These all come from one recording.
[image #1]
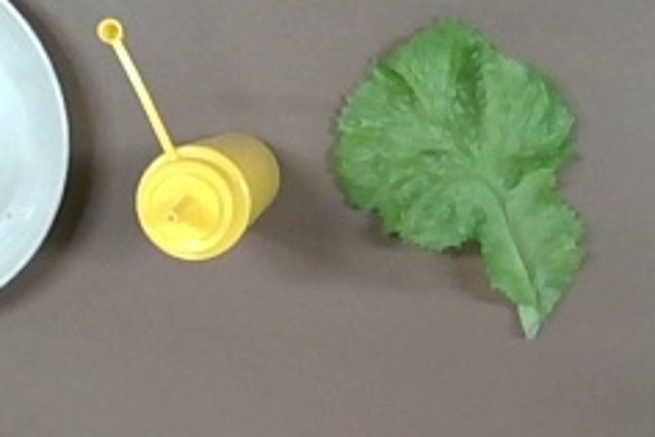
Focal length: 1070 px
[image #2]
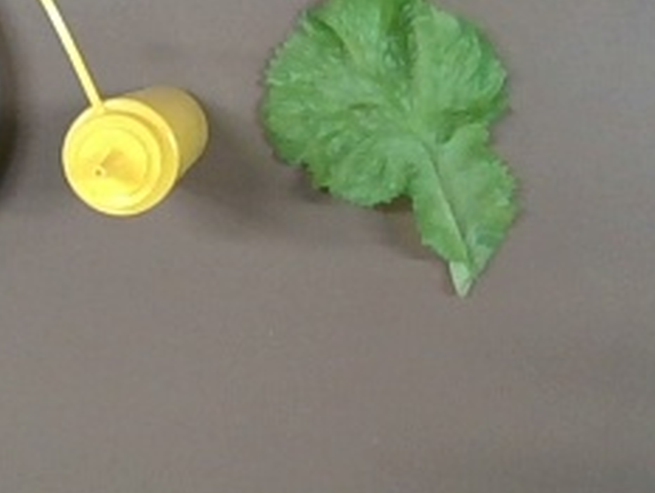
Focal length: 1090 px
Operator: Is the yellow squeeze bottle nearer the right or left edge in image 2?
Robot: left
